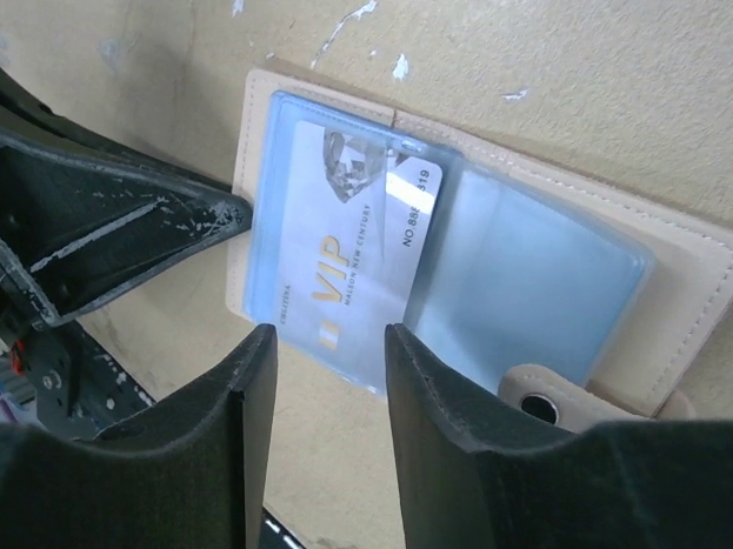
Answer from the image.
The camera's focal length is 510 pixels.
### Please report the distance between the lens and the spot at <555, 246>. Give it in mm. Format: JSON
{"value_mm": 141}

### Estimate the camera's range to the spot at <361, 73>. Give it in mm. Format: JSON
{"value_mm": 165}

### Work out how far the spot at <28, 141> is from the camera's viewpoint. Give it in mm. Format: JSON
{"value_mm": 151}

